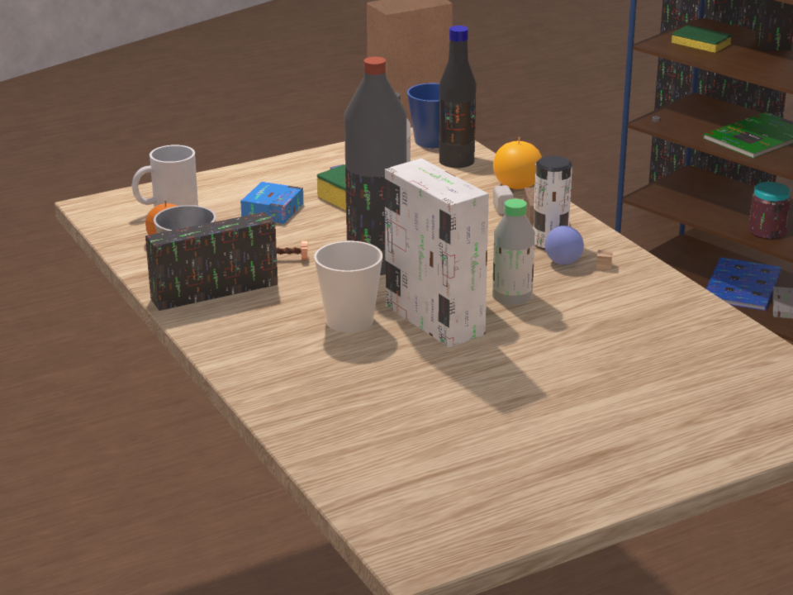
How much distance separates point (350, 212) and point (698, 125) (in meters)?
1.673

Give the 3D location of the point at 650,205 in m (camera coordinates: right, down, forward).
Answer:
(0.606, -0.220, 3.803)

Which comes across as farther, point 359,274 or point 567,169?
point 567,169

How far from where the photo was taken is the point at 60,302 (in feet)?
12.480

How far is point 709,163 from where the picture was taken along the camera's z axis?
13.411 ft

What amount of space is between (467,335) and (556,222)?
30.6cm

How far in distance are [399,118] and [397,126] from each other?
12mm

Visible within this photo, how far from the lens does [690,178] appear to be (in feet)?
12.939

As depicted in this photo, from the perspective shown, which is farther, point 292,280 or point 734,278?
point 734,278

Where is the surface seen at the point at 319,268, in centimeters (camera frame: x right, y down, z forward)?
(-10.3, -3.9, 212.3)

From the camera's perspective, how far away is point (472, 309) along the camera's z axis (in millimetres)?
2118

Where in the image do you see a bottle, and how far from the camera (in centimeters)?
[372,153], 221.9 centimeters

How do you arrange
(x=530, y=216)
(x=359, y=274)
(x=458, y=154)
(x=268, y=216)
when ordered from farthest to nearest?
(x=458, y=154) → (x=530, y=216) → (x=268, y=216) → (x=359, y=274)

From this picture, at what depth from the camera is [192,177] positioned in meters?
2.477

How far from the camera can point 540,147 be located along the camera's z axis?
4.638m

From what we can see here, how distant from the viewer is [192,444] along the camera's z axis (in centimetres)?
326.1

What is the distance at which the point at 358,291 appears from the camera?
2.122 m

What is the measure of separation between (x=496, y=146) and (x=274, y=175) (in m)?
2.090
